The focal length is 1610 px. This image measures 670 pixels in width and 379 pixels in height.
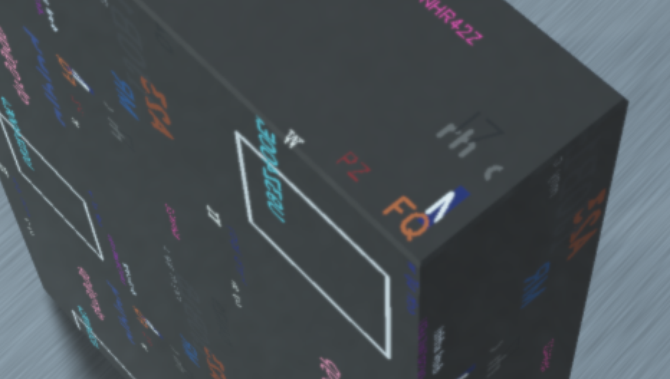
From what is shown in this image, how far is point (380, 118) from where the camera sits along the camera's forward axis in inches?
11.65

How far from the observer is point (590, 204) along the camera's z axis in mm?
321

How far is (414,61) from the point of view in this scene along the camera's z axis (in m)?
0.30

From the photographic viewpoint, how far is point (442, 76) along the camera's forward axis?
0.985 feet

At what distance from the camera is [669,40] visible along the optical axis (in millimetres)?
660

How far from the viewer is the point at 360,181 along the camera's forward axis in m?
0.29

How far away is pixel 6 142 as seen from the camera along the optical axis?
0.49 metres

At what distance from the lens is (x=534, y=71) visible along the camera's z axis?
0.30 metres

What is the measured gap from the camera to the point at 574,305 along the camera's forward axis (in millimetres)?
359

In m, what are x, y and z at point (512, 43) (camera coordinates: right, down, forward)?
(0.033, -0.027, 0.304)
